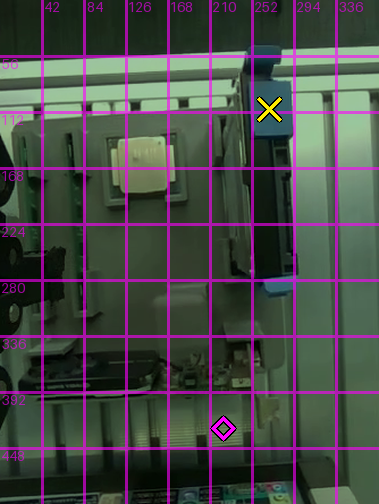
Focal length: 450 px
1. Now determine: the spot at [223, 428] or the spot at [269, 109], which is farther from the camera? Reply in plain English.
The spot at [223, 428] sits farther back.
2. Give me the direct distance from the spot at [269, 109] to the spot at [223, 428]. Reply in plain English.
That's roughly 274 mm.
